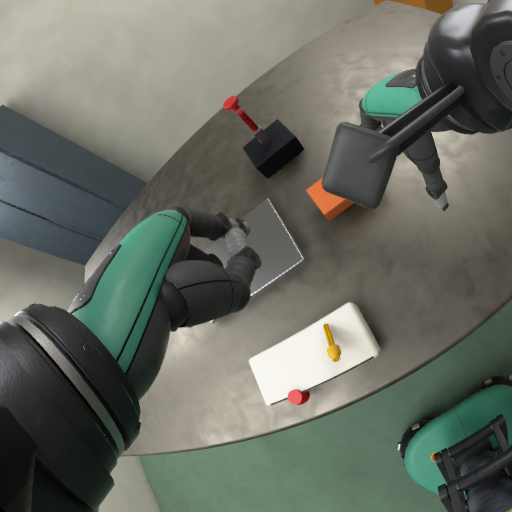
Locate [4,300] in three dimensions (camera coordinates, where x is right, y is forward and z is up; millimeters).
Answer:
(-2372, 1520, -420)

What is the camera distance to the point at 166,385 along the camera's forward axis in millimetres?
604

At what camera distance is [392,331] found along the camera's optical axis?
14.25 inches

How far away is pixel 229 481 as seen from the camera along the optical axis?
4.017ft

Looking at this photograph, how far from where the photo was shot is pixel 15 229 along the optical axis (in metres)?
1.470

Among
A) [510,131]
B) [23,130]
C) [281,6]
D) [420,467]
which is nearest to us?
[510,131]

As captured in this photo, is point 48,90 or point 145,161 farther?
point 145,161

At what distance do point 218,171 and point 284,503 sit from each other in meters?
1.782

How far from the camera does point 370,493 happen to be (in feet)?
2.619

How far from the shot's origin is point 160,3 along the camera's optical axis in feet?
3.708

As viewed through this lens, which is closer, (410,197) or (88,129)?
(410,197)

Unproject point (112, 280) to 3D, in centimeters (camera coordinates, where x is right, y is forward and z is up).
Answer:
(-5.1, 8.0, -0.9)

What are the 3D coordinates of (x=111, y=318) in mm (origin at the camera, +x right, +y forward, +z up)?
(-46, 69, -20)

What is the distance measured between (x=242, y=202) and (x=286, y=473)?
147.2 cm

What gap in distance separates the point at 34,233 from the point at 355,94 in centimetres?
245.1

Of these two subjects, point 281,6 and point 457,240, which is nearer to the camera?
point 457,240

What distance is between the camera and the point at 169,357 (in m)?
0.624

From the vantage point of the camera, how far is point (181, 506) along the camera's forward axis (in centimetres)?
132.5

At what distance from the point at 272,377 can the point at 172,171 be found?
79.5cm

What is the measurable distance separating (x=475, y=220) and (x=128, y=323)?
1.624ft

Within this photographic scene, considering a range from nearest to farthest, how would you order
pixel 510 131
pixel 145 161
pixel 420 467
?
pixel 510 131
pixel 420 467
pixel 145 161

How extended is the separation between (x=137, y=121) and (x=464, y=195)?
241.5 centimetres

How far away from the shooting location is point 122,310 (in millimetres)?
73
